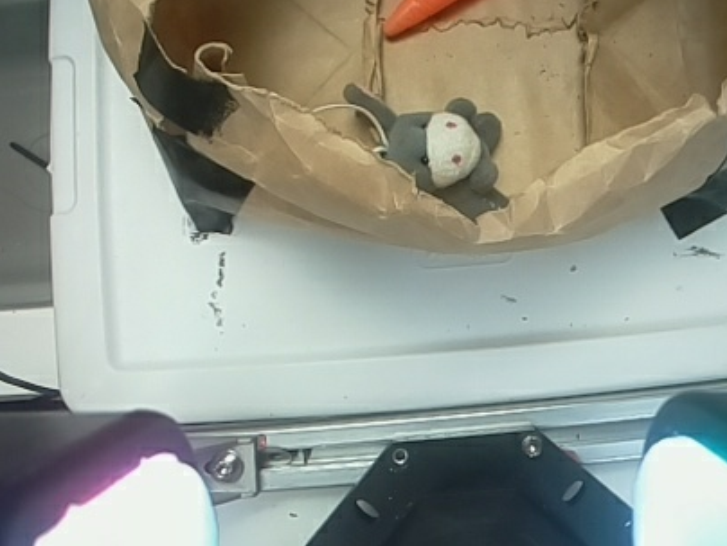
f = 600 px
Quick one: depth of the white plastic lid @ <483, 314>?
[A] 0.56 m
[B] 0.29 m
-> B
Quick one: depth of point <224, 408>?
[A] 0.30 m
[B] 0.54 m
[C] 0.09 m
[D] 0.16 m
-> A
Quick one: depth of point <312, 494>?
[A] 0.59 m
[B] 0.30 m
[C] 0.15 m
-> B
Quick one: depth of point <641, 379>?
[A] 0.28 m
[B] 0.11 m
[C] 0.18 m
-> A
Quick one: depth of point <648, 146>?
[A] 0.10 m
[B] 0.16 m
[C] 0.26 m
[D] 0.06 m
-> B
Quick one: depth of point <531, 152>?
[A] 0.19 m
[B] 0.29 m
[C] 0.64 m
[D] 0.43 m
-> B
